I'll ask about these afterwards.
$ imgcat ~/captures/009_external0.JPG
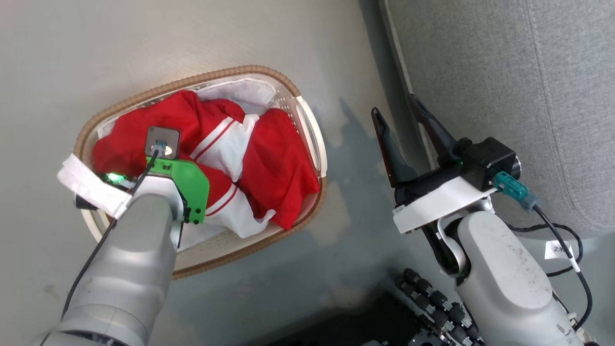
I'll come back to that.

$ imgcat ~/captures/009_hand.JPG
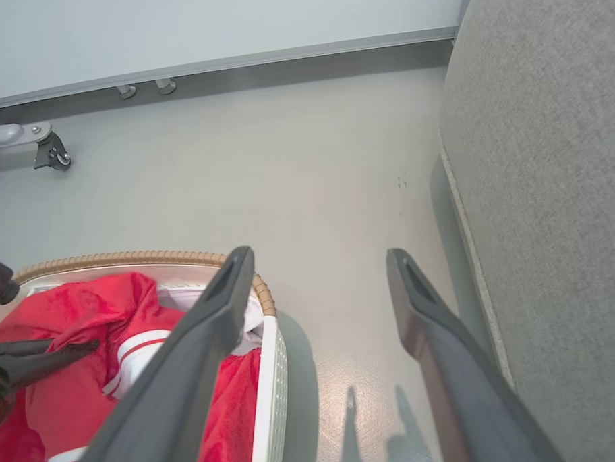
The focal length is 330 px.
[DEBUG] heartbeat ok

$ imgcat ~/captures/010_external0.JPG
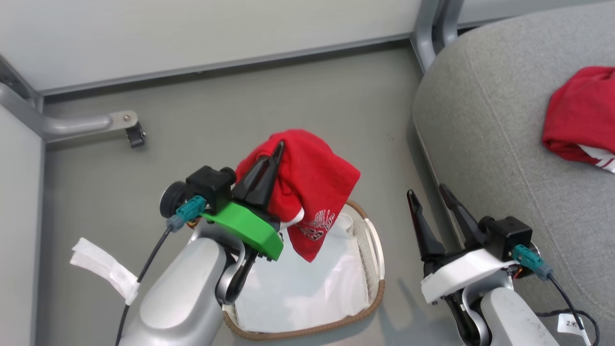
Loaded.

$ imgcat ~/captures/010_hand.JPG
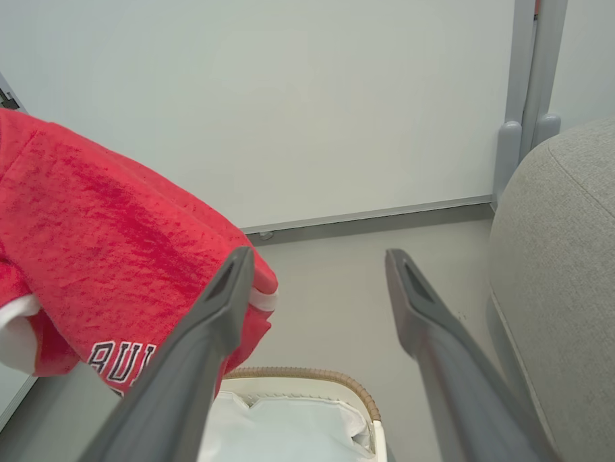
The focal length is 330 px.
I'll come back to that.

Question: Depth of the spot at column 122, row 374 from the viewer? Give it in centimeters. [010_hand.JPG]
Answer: The distance between the lens and the spot at column 122, row 374 is 15.9 centimetres.

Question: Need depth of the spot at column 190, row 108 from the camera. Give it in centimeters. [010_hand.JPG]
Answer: The spot at column 190, row 108 sits 64.5 centimetres from the camera.

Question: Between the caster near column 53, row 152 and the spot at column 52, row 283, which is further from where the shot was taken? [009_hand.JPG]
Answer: Given the spot at column 52, row 283 and the caster near column 53, row 152, the farther one from the lens is the caster near column 53, row 152.

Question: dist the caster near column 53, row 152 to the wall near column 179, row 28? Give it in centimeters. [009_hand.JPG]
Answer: The distance from the caster near column 53, row 152 to the wall near column 179, row 28 is 30.8 centimetres.

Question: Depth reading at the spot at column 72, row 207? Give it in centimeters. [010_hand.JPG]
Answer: The camera is separated from the spot at column 72, row 207 by 16.3 centimetres.

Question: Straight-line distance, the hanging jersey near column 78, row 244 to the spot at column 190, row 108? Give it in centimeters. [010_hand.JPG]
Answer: distance from the hanging jersey near column 78, row 244 to the spot at column 190, row 108 is roughly 55.4 centimetres

